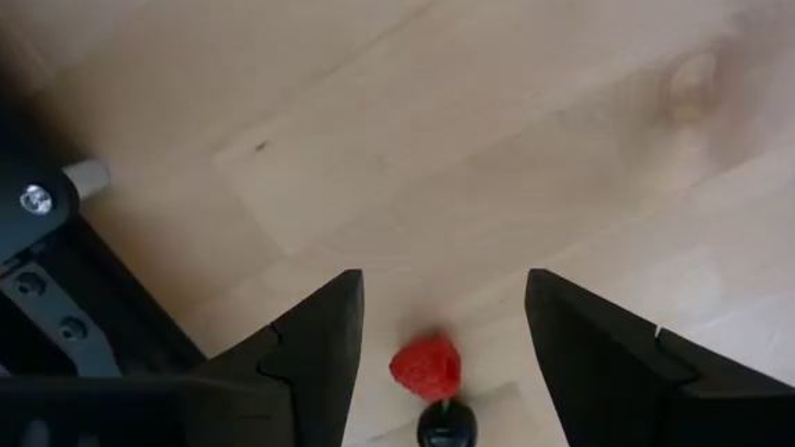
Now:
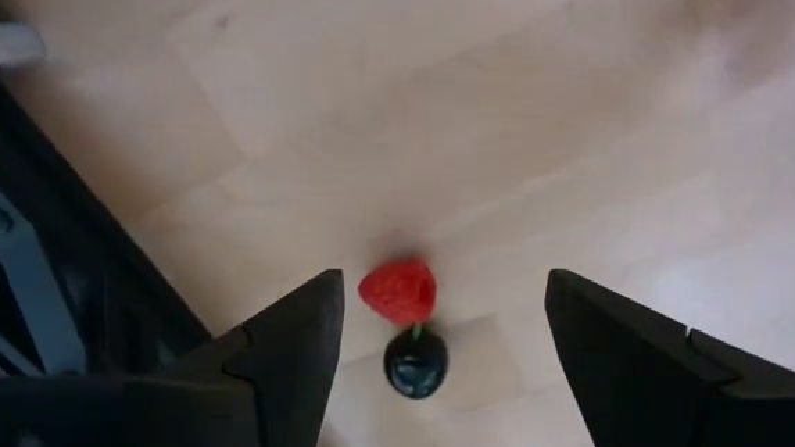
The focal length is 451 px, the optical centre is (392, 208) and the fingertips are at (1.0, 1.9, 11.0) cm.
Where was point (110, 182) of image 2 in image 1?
[165, 284]
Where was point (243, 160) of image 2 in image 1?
[280, 257]
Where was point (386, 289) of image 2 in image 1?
[415, 368]
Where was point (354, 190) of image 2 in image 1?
[380, 279]
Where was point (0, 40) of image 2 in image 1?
[78, 178]
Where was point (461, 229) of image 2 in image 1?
[478, 307]
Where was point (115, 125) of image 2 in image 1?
[170, 236]
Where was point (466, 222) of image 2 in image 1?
[483, 301]
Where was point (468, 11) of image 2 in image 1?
[472, 122]
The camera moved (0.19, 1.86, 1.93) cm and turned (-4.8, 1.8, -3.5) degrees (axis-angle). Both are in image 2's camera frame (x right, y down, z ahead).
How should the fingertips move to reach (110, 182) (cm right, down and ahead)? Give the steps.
Match in image 1: (165, 284)
Lens distortion: small
Corrected for the turn = (165, 284) rotated by (4.8, -1.8, 3.5) degrees = (146, 232)
Disparity in y = 232 - 182 = 50 px
Pixels from centre = 232 - 208 = 24 px
Depth = (focal length * move down - pixels from centre * move ahead) / disparity = (451 * 1.86 - 24 * 1.93) / 50 = (838.86 - 46.32) / 50 = 792.54 / 50 = 15.9 cm
Right of the camera ≈ -10.1 cm
Down from the camera ≈ -0.9 cm
Offset = (right, down, depth) - fingertips = (-10.1, -0.9, 15.9) - (1.0, 1.9, 11.0) = (-11.1, -2.8, 4.9) cm
Between the fingers? no
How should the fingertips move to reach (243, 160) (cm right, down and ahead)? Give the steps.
Match in image 1: (280, 257)
Lens distortion: small
Corrected for the turn = (280, 257) rotated by (4.8, -1.8, 3.5) degrees = (264, 212)
Disparity in y = 212 - 160 = 52 px
Pixels from centre = 212 - 208 = 4 px
Depth = (focal length * move down - pixels from centre * move ahead) / disparity = (451 * 1.86 - 4 * 1.93) / 52 = (838.86 - 7.72) / 52 = 831.14 / 52 = 16.0 cm
Right of the camera = (x - centre x) * depth / focal length = (243 - 392) * 16.0 / 451 = -5.3 cm
Down from the camera = (y - centre y) * depth / focal length = (160 - 208) * 16.0 / 451 = -1.7 cm
Offset = (right, down, depth) - fingertips = (-5.3, -1.7, 16.0) - (1.0, 1.9, 11.0) = (-6.3, -3.6, 5.0) cm
Between the fingers? no
